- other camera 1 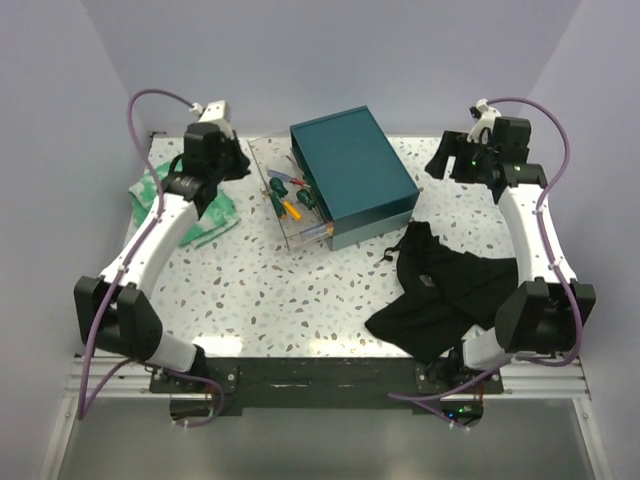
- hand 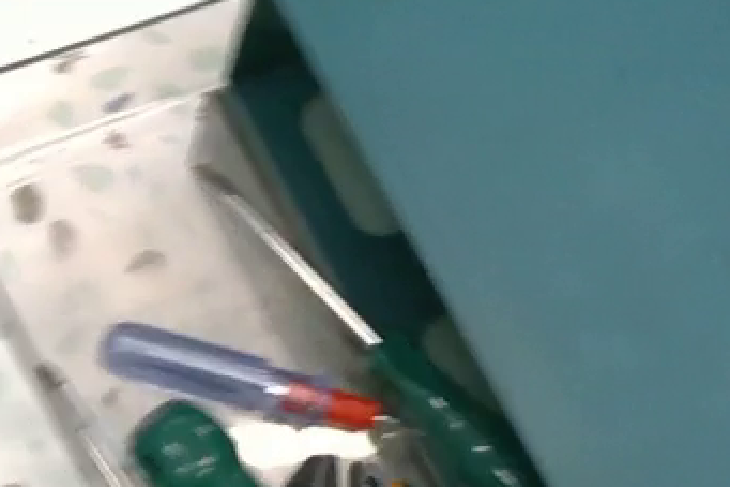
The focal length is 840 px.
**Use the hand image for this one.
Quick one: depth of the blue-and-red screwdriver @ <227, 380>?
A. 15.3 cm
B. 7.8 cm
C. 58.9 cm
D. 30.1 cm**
D

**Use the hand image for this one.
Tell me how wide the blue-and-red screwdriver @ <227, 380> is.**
2.1 cm

